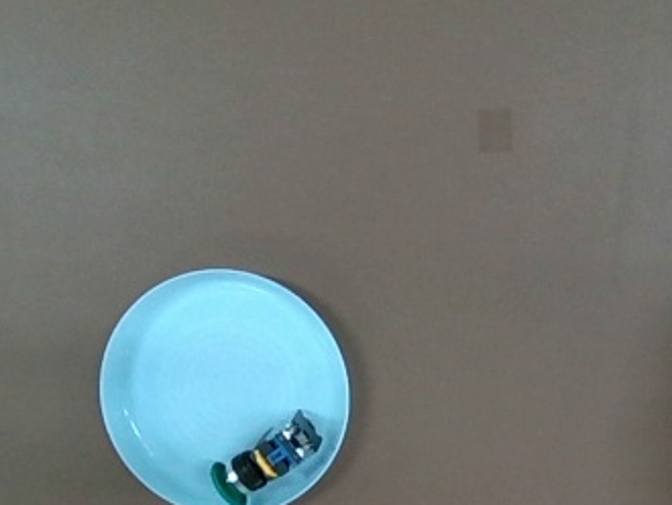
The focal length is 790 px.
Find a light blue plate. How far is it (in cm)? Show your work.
Pixel: (222, 351)
Edge pixels: (100, 393), (349, 393)
Size in the image = 349 − 100 = 249 px
True size ≈ 18.6 cm
Distance = focal length × true size / size in the image = 790 × 18.6 / 249 = 59.0 cm
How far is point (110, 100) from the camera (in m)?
0.572
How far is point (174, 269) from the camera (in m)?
0.590
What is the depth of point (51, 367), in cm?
60.7
